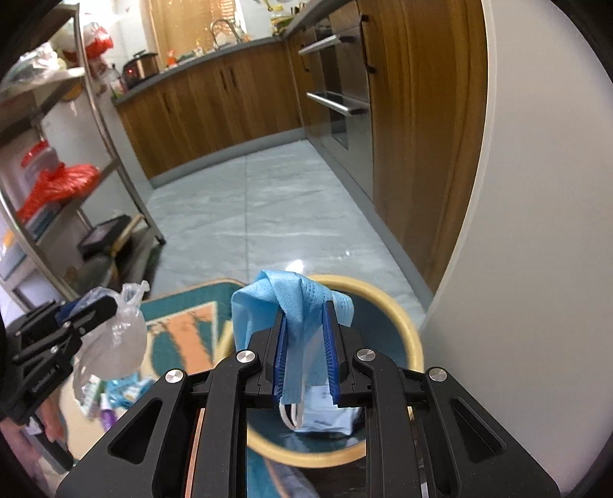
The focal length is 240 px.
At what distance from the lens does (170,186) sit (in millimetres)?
1436

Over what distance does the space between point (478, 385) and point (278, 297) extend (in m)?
0.250

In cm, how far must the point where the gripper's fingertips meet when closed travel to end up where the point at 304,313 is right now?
1.0

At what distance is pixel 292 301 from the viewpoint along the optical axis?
0.376ft

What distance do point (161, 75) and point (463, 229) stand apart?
5.589ft

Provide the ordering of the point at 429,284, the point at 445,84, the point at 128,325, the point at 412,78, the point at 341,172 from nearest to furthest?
1. the point at 128,325
2. the point at 445,84
3. the point at 412,78
4. the point at 429,284
5. the point at 341,172

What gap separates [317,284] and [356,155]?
680 mm

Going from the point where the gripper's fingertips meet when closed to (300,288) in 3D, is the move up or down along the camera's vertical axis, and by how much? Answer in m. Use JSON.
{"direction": "up", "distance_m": 0.019}

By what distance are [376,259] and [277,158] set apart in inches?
38.61

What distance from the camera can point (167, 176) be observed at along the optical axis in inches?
57.38

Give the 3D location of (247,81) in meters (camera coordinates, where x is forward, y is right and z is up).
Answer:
(1.157, -0.371, 1.081)

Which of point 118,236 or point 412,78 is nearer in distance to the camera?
point 412,78

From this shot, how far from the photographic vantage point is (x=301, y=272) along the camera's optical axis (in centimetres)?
70.9

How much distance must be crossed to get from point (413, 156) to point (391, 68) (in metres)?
0.186

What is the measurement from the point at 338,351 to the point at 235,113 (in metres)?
1.613

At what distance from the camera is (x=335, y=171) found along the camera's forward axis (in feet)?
3.504

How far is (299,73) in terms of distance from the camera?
105.9 centimetres

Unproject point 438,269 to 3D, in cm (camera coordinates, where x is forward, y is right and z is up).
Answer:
(42.3, 26.4, -3.2)

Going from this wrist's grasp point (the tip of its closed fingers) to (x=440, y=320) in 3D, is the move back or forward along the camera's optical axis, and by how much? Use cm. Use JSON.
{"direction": "forward", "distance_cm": 12.9}

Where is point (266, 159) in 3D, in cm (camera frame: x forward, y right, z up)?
(139.5, -25.8, 59.6)

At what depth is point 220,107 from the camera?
1.237m

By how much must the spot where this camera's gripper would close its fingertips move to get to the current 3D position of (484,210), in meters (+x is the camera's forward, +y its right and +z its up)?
(0.019, 0.141, 0.071)

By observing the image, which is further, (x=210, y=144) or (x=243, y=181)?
(x=210, y=144)

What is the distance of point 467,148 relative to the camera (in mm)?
248

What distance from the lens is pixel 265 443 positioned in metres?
0.192

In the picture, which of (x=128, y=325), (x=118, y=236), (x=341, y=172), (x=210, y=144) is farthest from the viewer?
(x=210, y=144)

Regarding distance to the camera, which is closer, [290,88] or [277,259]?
[277,259]
